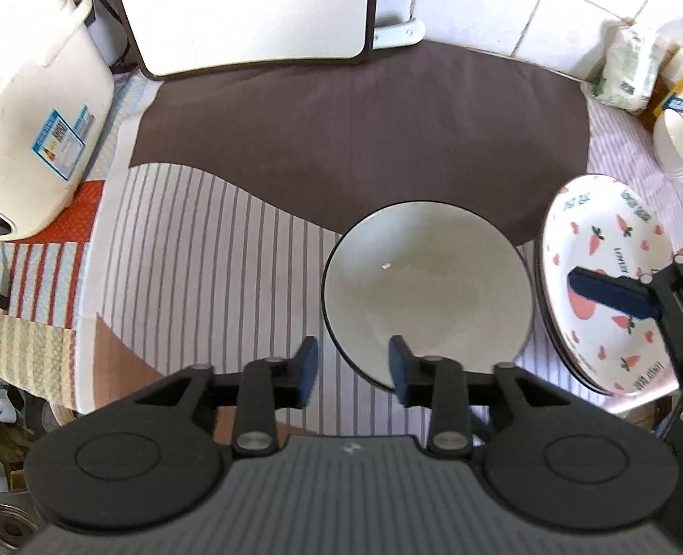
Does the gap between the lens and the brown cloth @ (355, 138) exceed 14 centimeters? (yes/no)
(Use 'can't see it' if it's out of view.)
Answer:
Yes
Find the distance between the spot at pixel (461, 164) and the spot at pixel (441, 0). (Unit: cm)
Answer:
21.2
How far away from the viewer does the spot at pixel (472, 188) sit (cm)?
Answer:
27.1
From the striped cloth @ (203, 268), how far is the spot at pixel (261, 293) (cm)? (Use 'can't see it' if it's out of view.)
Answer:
5.4
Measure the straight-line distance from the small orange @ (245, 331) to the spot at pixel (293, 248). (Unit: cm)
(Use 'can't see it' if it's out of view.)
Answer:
can't see it
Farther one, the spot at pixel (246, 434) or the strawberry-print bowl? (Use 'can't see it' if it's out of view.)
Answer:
strawberry-print bowl
